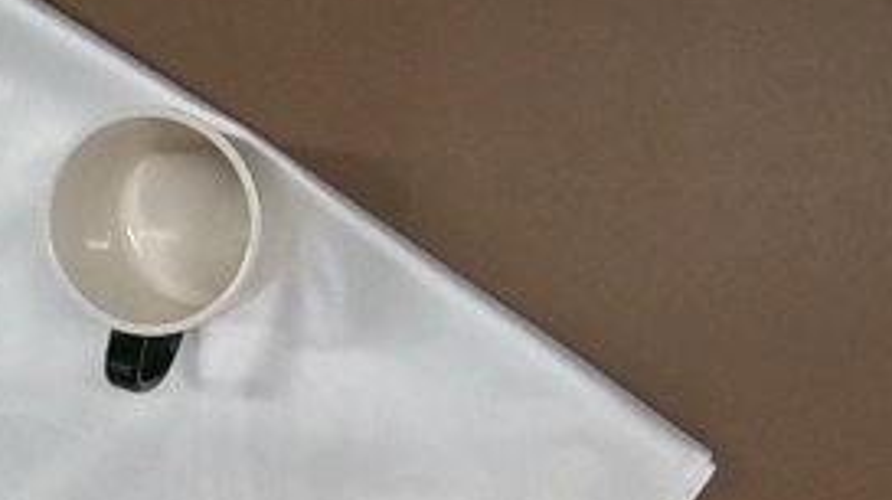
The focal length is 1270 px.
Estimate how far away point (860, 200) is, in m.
0.60
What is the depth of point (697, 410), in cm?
61.2
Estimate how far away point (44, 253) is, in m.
0.61
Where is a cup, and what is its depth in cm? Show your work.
Location: (155, 200)
Opposite edges: (108, 125), (201, 323)
Size in pixels = √((201 - 108)² + (323 - 125)²) = 219 px
Physical size ≈ 10.0 cm
Depth = focal length · physical size / size in pixels = 1270 · 10.0 / 219 = 58.0 cm
